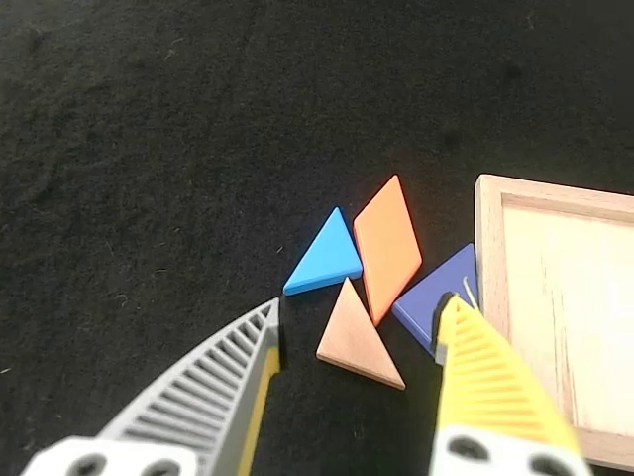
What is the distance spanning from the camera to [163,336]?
0.587ft

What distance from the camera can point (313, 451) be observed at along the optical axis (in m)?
0.160

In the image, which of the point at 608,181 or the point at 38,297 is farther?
the point at 608,181

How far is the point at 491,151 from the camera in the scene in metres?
0.232

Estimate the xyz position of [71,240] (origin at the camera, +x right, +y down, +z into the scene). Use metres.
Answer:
(-0.103, 0.003, 0.200)

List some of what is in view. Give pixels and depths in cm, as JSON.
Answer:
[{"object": "purple triangle", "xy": [424, 299], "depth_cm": 18.0}, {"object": "tan triangle", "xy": [359, 339], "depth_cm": 17.2}, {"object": "blue triangle", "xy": [323, 260], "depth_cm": 18.7}, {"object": "orange parallelogram", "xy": [385, 246], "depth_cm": 19.1}]

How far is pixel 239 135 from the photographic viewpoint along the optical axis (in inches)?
9.16

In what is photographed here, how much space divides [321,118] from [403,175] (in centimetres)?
5.4

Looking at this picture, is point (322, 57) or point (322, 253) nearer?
point (322, 253)

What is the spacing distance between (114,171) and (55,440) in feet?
0.392

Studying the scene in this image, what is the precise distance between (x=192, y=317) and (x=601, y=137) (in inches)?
8.91

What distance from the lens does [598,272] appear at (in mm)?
195

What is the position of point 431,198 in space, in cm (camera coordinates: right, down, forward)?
(6.0, -1.6, 21.7)

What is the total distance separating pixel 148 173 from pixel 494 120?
182mm

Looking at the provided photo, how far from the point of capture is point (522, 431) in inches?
3.18

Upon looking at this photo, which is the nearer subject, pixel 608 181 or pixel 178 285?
pixel 178 285

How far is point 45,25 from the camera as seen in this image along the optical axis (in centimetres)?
27.0

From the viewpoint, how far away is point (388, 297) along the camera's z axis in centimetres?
18.0
